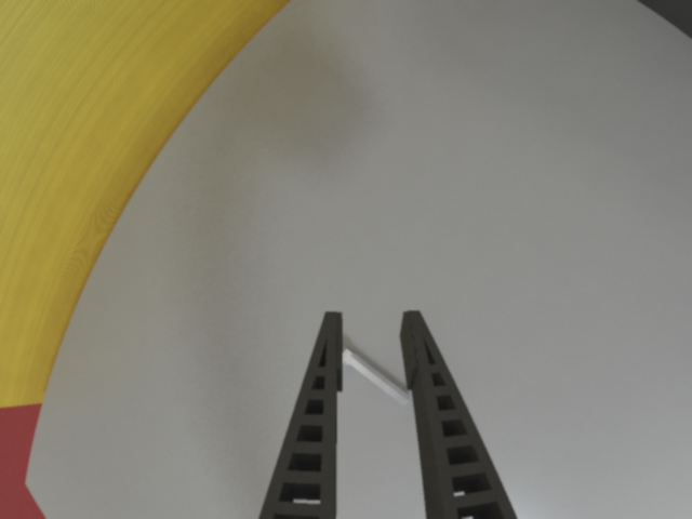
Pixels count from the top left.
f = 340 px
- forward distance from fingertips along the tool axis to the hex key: 0.05 metres
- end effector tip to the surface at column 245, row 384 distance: 0.18 metres
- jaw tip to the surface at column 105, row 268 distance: 0.34 metres
